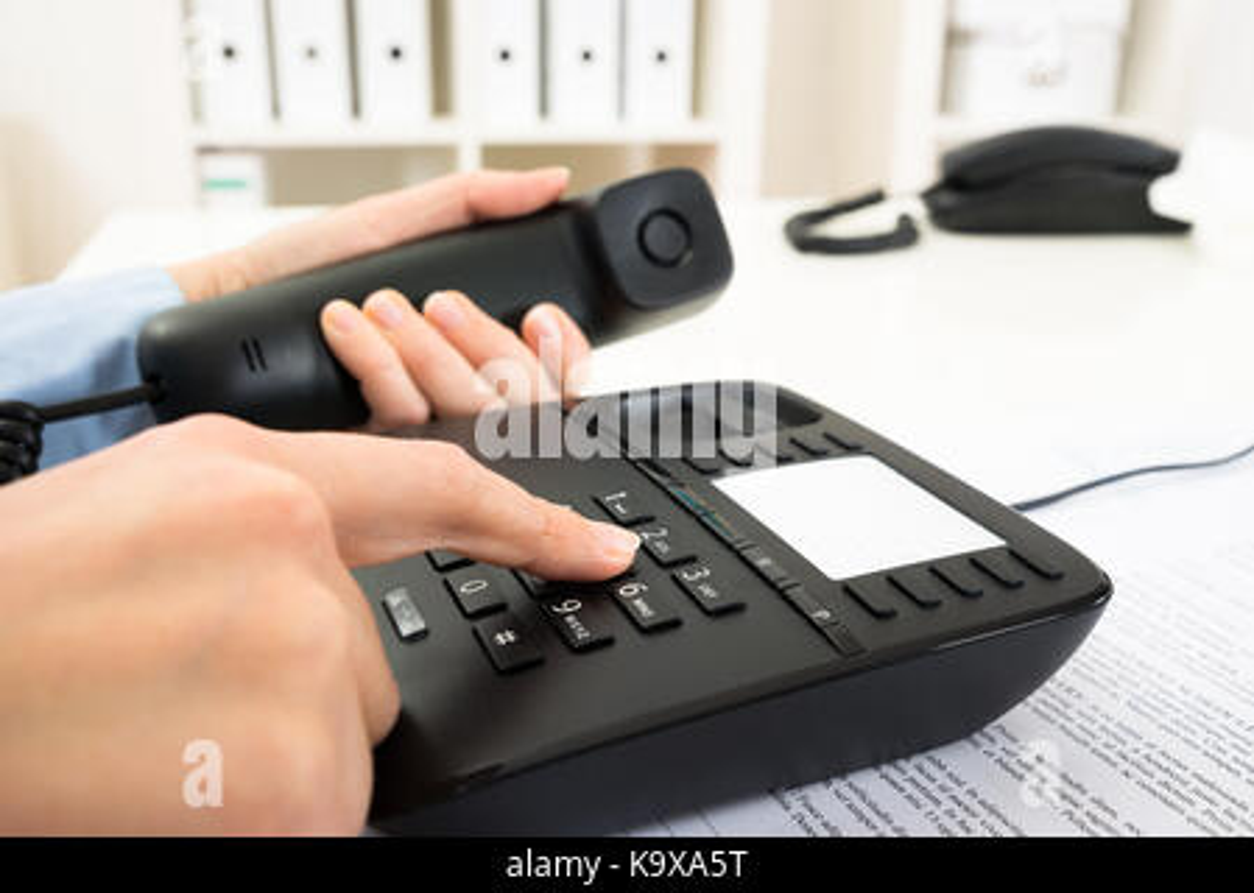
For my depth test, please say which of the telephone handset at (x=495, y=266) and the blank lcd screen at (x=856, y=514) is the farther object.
The telephone handset

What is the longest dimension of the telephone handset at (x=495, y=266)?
20.0 centimeters

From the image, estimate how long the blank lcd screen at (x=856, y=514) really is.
7.2 centimeters

